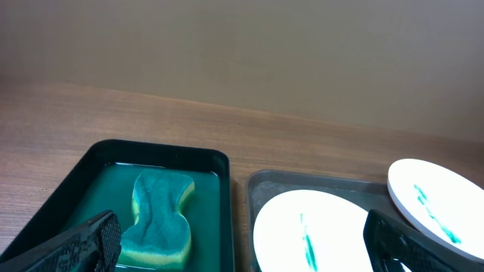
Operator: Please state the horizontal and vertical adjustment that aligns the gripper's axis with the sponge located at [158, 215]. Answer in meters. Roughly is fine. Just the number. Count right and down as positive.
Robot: -0.09, 0.12
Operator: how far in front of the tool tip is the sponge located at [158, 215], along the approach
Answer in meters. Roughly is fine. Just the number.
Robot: 0.12
